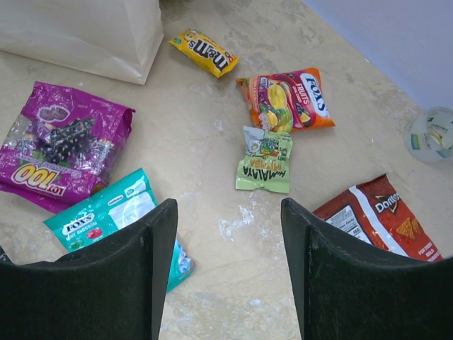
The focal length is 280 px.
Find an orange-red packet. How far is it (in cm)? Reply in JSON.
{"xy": [285, 102], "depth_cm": 46.6}
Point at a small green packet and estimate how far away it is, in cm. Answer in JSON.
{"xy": [263, 169], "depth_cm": 44.6}
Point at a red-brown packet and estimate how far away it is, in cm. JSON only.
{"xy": [369, 210], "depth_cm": 44.8}
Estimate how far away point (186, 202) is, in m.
0.427
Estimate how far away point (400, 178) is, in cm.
49.5
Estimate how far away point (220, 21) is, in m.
0.549
